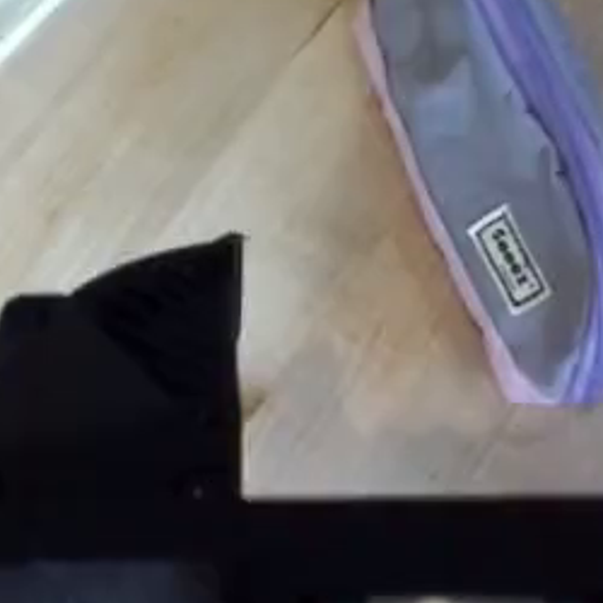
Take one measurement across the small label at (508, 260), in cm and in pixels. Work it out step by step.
Real span ≈ 4.1 cm
Edge pixels: (486, 216), (532, 306)
Apparent span = √((532 - 486)² + (306 - 216)²) = 101 px
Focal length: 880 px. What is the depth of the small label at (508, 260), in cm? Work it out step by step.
Depth = focal length × real span / apparent span = 880 × 4.1 / 101 = 35.7 cm
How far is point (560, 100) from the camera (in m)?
0.34
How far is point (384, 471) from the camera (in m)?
0.38
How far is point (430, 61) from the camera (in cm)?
38.2
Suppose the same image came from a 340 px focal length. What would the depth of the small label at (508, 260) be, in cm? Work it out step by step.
Depth = focal length × real span / apparent span = 340 × 4.1 / 101 = 13.8 cm
